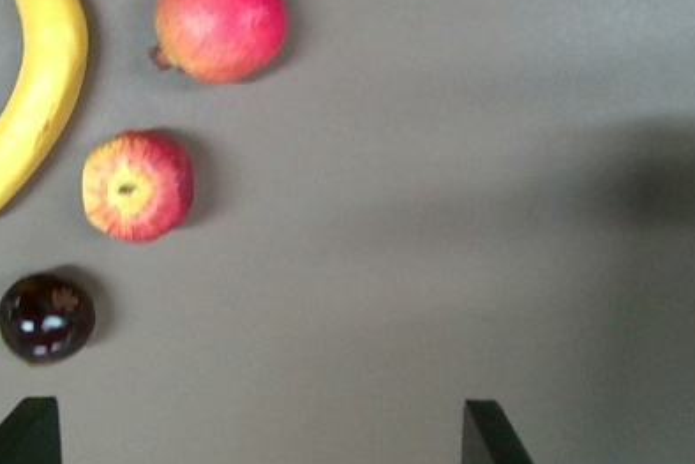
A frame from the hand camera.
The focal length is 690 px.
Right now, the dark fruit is 31.0 centimetres from the gripper tips.
